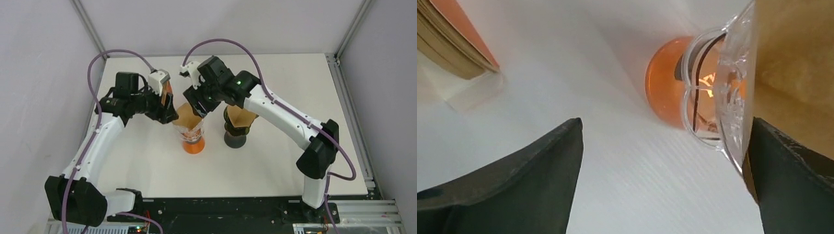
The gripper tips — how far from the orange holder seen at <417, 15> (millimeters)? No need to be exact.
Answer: 184 millimetres
